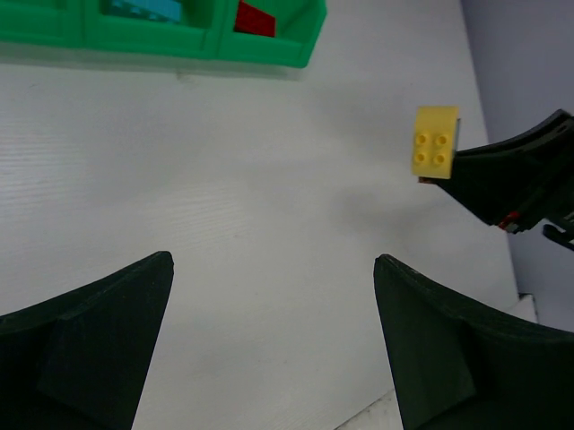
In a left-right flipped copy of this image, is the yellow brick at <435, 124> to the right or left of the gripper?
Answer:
left
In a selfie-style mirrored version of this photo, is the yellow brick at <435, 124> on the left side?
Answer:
yes
